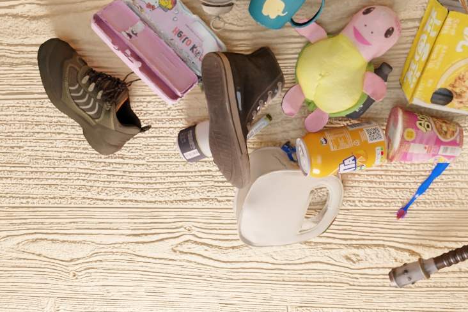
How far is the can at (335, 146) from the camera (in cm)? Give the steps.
Opposite edges: (296, 158), (386, 141)
True size ≈ 15.5 cm
Size in pixels = √((386 - 296)² + (158 - 141)²) = 92 px
Focal length ≈ 590 px
Distance = focal length · true size / size in pixels = 590 · 15.5 / 92 = 99.4 cm
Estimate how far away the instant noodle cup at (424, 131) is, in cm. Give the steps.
Opposite edges: (385, 135), (463, 135)
True size ≈ 13.2 cm
Size in pixels = 463 - 385 = 78 px
Distance = focal length · true size / size in pixels = 590 · 13.2 / 78 = 99.8 cm
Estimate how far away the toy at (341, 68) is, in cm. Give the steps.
Opposite edges: (314, 23), (314, 132)
True size ≈ 17.7 cm
Size in pixels = 132 - 23 = 109 px
Distance = focal length · true size / size in pixels = 590 · 17.7 / 109 = 95.8 cm
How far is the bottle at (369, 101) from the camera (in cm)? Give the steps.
Opposite edges: (388, 63), (353, 119)
True size ≈ 11.1 cm
Size in pixels = √((388 - 353)² + (119 - 63)²) = 66 px
Distance = focal length · true size / size in pixels = 590 · 11.1 / 66 = 99.2 cm
